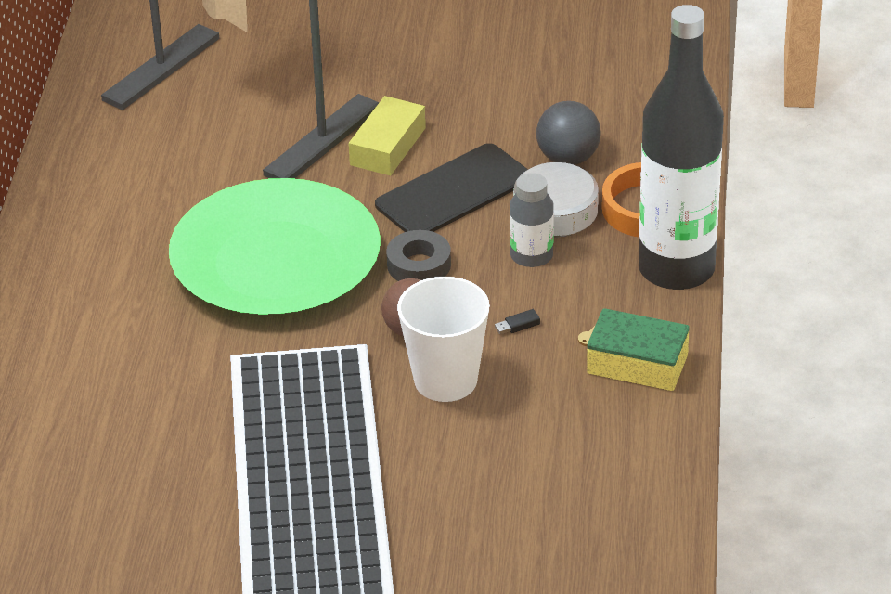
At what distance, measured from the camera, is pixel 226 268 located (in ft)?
8.655

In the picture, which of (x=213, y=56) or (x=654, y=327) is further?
(x=213, y=56)

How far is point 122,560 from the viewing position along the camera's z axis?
2.348 meters

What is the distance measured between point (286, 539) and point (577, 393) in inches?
13.02

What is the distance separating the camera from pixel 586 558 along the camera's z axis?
91.98 inches

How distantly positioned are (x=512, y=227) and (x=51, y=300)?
0.459 metres

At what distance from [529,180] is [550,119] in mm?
144

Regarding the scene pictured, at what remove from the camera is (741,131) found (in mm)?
4017

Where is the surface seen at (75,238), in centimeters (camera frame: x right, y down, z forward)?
(-37.4, -5.9, 268.5)

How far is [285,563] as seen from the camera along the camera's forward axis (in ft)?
7.600

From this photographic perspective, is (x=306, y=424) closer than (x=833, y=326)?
Yes

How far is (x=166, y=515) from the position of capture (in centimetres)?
238.8

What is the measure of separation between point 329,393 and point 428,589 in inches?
9.91

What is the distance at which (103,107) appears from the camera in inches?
112.25

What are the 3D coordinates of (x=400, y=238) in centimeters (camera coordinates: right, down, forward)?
(-4.5, -5.9, 264.4)

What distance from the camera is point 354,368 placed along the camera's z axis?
2.505m

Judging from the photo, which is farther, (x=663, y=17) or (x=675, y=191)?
(x=663, y=17)

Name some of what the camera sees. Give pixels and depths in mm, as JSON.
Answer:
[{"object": "phone", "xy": [451, 189], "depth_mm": 2717}, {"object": "block", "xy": [387, 135], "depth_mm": 2753}]
